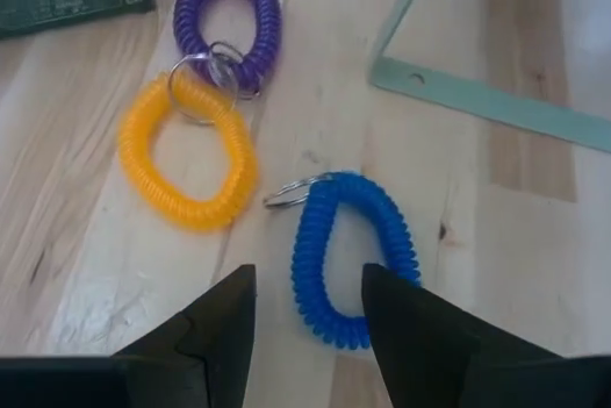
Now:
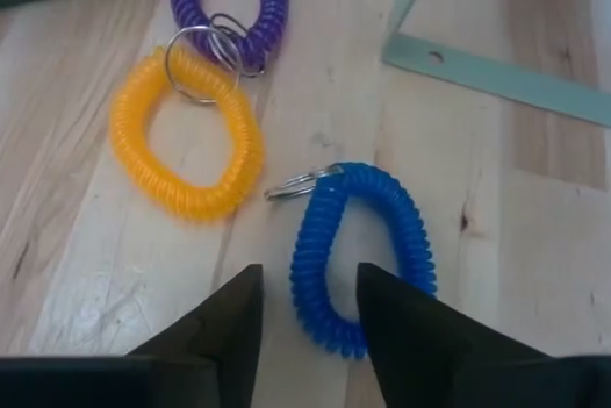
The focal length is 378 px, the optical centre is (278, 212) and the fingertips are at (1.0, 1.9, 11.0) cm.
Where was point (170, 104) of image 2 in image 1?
[172, 124]
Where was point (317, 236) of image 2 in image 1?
[313, 239]
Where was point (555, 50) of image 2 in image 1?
[530, 72]
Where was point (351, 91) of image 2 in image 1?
[339, 111]
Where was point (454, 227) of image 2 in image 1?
[434, 236]
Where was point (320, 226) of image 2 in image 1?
[315, 229]
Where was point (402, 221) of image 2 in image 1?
[388, 225]
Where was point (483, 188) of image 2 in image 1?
[460, 201]
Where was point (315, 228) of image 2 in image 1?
[311, 231]
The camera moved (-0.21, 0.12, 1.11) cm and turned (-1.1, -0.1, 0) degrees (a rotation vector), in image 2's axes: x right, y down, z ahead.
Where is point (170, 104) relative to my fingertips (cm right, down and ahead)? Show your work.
Match in image 1: (172, 124)
Lens distortion: small, but the parallax is too slight for a reliable depth
Estimated depth ≈ 12.5 cm
Right of the camera = (x - centre x) × depth / focal length = (170 - 278) × 12.5 / 378 = -3.6 cm
Down from the camera = (y - centre y) × depth / focal length = (104 - 212) × 12.5 / 378 = -3.6 cm
Offset = (right, down, depth) - fingertips = (-3.6, -3.6, 12.5) - (1.0, 1.9, 11.0) = (-4.6, -5.5, 1.5) cm
Would the fingertips close on that exact spot? no
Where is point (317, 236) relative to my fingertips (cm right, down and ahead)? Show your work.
Match in image 1: (313, 239)
Lens distortion: small
Corrected for the turn = (313, 239) rotated by (1.1, 0.1, 0) degrees = (314, 232)
Parallax in y = 232 - 236 = -4 px, too small to triangulate
Estimated depth ≈ 10.7 cm
Right of the camera = (x - centre x) × depth / focal length = (317 - 278) × 10.7 / 378 = 1.1 cm
Down from the camera = (y - centre y) × depth / focal length = (236 - 212) × 10.7 / 378 = 0.7 cm
Offset = (right, down, depth) - fingertips = (1.1, 0.7, 10.7) - (1.0, 1.9, 11.0) = (0.1, -1.2, -0.3) cm
Would the fingertips close on that exact spot? maybe
